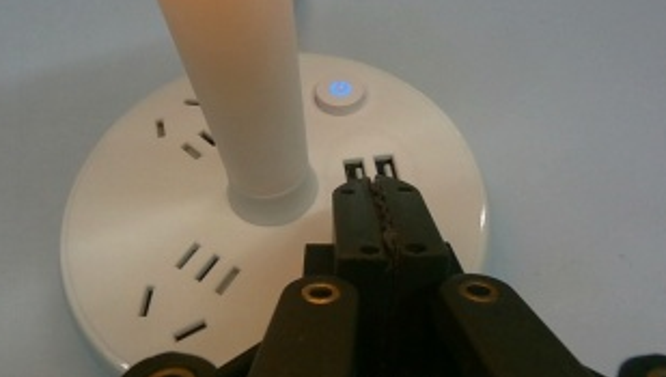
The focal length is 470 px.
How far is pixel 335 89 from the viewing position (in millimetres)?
145

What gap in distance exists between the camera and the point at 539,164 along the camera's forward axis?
0.167 m

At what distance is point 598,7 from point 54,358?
25.6cm

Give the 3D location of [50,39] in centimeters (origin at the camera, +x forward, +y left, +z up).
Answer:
(21.4, 12.9, 6.8)

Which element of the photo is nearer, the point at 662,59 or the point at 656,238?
the point at 656,238

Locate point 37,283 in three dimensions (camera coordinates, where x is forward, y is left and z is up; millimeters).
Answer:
(145, 93, -30)

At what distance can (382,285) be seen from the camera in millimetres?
76

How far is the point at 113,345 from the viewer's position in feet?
0.345

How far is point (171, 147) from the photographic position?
0.137m

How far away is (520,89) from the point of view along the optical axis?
0.188 metres

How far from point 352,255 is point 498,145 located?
115 mm

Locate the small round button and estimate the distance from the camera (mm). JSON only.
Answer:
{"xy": [339, 93], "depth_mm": 144}

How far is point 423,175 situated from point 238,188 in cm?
5.0

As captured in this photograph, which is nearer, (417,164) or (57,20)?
(417,164)

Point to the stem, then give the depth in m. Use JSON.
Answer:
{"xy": [231, 74], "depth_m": 0.083}

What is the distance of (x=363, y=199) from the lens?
97 millimetres

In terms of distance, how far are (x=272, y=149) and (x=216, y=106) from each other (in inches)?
0.64

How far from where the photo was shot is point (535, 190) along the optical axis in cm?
16.1

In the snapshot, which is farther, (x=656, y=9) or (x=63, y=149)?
(x=656, y=9)
